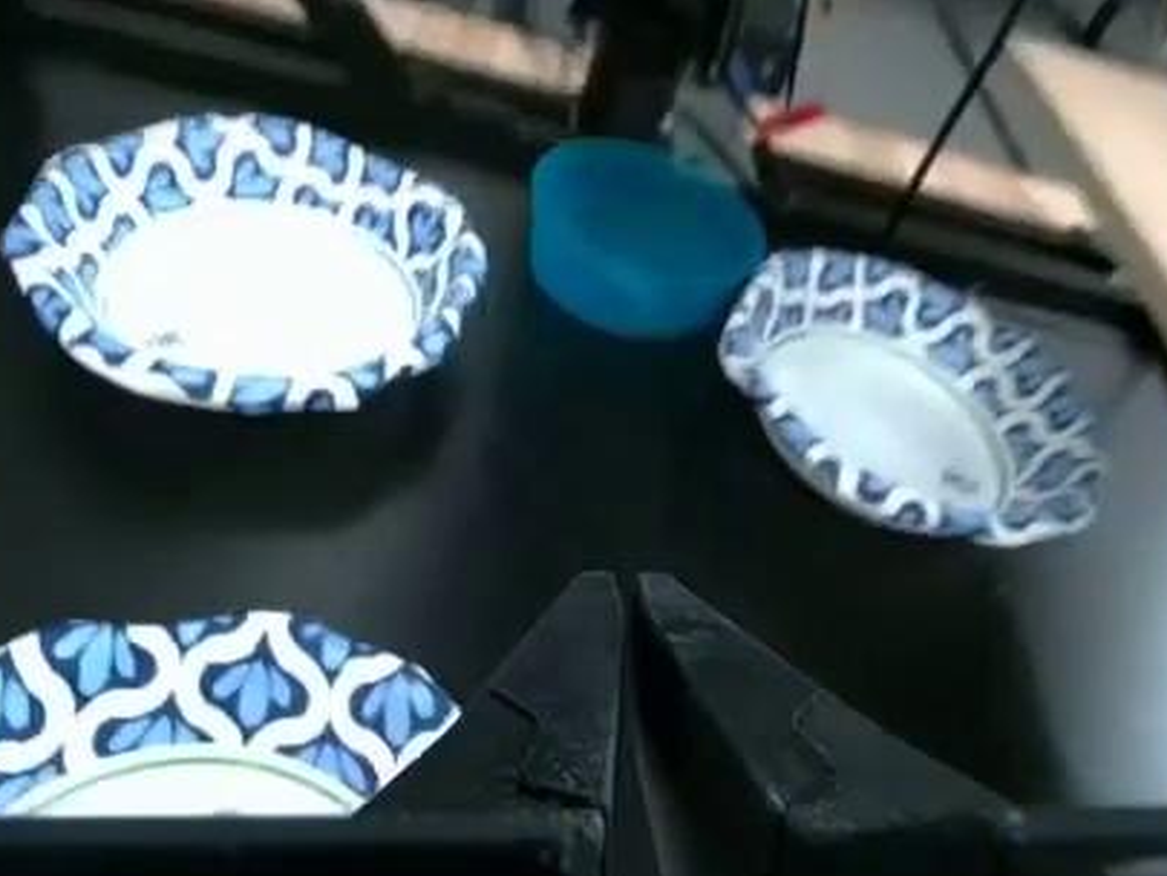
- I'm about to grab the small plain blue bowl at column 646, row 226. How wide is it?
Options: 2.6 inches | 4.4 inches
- 4.4 inches
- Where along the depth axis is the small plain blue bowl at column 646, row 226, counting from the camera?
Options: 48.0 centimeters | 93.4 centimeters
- 48.0 centimeters
